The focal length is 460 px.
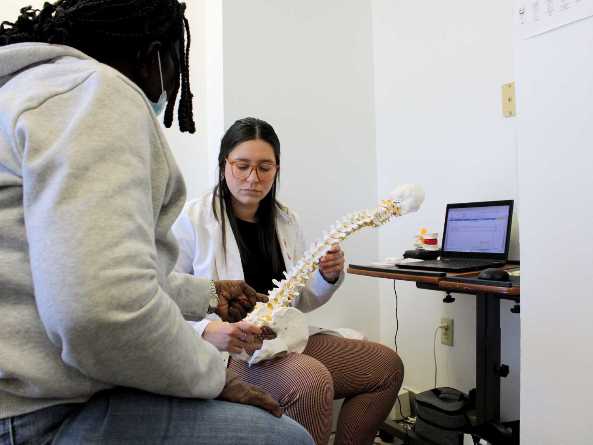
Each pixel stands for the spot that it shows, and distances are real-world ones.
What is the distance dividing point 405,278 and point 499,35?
1.22m

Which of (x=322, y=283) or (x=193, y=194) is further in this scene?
(x=193, y=194)

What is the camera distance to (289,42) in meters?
2.38

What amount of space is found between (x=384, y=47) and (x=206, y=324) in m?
2.02

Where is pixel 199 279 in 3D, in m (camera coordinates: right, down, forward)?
(-0.21, 0.12, 0.99)

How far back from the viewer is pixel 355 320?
101 inches

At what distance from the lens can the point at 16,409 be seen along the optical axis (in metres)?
0.56

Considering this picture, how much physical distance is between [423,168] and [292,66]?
86cm

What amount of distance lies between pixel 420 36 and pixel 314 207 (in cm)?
105

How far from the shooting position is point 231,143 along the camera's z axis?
173 cm

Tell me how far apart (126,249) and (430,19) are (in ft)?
7.60

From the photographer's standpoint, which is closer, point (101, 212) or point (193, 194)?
point (101, 212)

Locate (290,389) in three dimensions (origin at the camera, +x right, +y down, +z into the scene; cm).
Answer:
(-2, 46, 127)

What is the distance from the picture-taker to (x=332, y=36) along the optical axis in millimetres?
2547

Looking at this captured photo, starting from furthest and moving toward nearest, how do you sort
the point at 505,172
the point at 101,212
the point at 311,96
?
the point at 311,96, the point at 505,172, the point at 101,212

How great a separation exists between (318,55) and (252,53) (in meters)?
0.41

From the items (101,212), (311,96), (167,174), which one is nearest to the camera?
(101,212)

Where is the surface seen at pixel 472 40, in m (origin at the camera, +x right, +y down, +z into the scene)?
(0.83, -0.85, 2.18)

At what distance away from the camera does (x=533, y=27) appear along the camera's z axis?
4.17 ft

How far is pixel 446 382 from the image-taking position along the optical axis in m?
2.31

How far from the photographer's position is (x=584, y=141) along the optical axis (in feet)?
3.85

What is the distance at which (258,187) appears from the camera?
1709 mm

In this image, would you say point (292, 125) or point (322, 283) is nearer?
point (322, 283)
